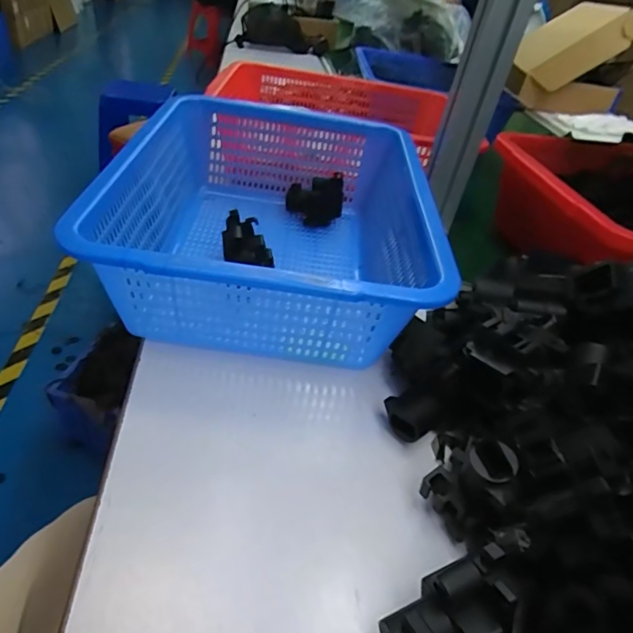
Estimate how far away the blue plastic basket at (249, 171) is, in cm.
51.7
